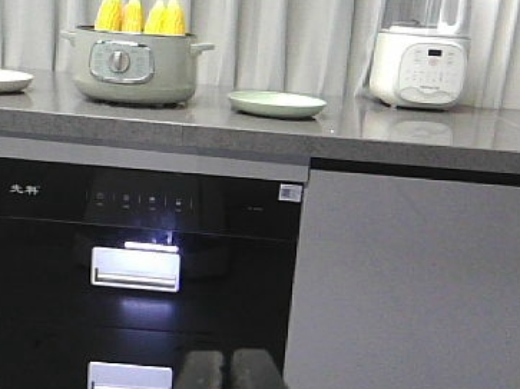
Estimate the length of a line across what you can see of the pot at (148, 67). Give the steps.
Real span ≈ 23.4 cm
Endpoints: (72, 61), (195, 72)
Apparent span = √((195 - 72)² + (72 - 61)²) = 123 px
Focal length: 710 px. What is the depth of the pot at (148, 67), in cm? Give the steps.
Distance = focal length × real span / apparent span = 710 × 23.4 / 123 = 135.1 cm
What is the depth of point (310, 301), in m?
1.324
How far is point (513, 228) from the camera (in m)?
1.260
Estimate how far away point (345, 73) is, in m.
1.811
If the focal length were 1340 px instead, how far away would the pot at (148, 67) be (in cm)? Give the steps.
Distance = focal length × real span / apparent span = 1340 × 23.4 / 123 = 254.9 cm
